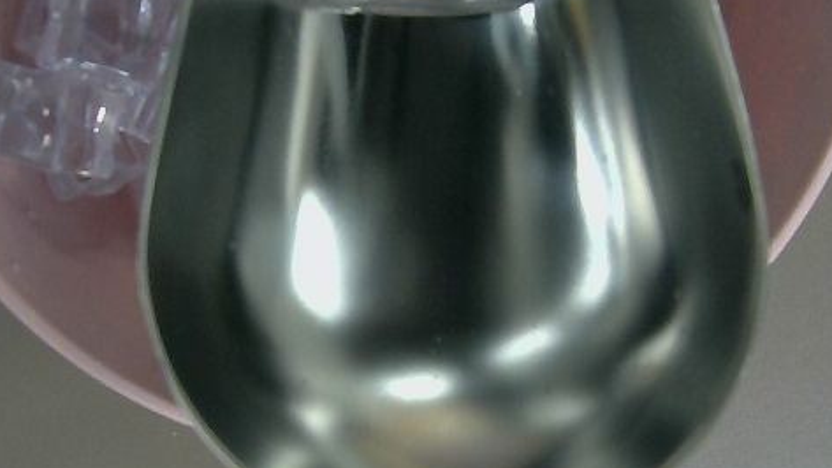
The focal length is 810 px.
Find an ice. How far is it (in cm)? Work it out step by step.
Position in the image: (58, 120)
Opposite edges: (49, 174), (69, 67)
Apparent span = sqrt((69 - 49)**2 + (174 - 67)**2) = 109 px
Physical span ~ 2.3 cm
Distance from the camera = focal length * physical span / apparent span = 810 * 2.3 / 109 = 17.1 cm
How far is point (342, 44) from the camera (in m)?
0.149
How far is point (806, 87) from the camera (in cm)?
17.4
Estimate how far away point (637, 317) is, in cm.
13.9
